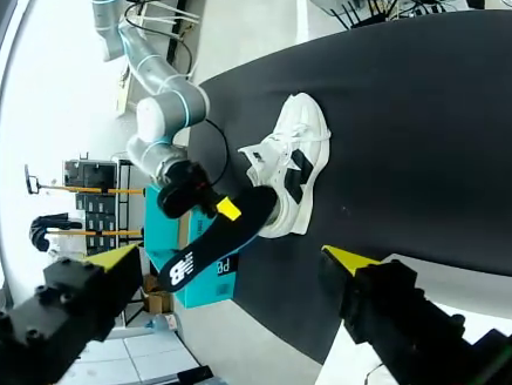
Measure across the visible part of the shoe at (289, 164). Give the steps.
Real size ≈ 23.6 cm
Opposite edges: (278, 117), (306, 231)
Size in pixels = √((306 - 278)² + (231 - 117)²) = 117 px
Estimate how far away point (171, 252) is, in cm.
92.6
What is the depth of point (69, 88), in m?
2.654
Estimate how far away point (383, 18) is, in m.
0.843
